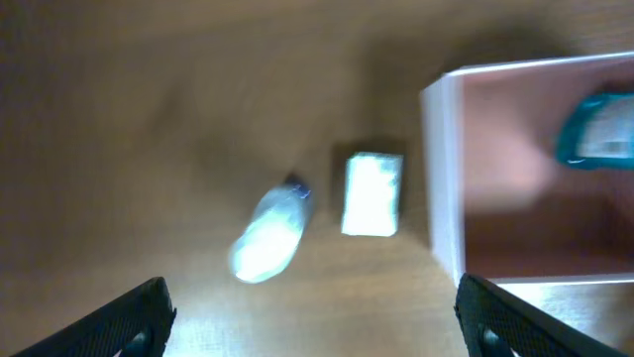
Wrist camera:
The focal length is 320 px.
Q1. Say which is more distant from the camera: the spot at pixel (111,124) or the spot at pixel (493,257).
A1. the spot at pixel (111,124)

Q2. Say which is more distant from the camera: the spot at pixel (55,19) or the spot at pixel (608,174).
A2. the spot at pixel (55,19)

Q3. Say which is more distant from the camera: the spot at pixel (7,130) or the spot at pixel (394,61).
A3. the spot at pixel (7,130)

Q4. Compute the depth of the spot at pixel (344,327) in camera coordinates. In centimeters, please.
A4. 40.1 centimeters

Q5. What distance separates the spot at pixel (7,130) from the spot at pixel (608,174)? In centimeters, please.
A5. 73.0 centimeters

